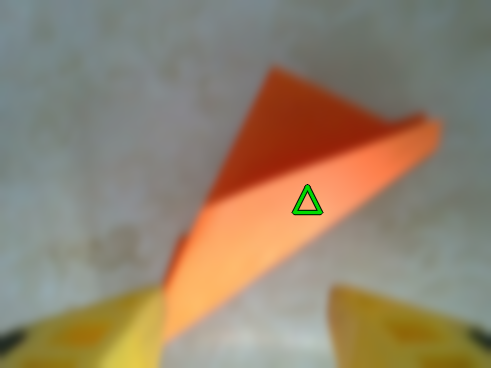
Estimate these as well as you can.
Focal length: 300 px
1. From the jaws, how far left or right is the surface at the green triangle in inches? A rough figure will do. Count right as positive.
+1
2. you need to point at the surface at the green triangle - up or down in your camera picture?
up
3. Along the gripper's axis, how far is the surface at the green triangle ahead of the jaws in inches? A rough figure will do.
2
